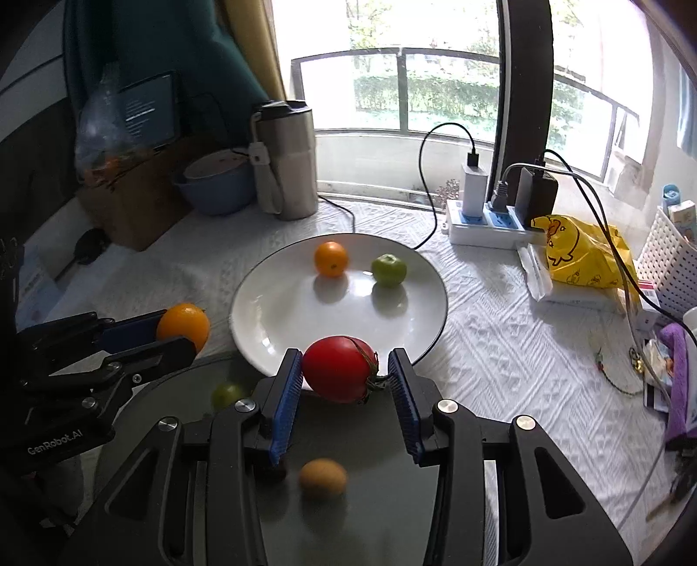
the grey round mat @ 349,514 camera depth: 116 mm.
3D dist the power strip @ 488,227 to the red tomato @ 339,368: 259 mm.
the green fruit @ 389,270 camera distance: 228 mm.
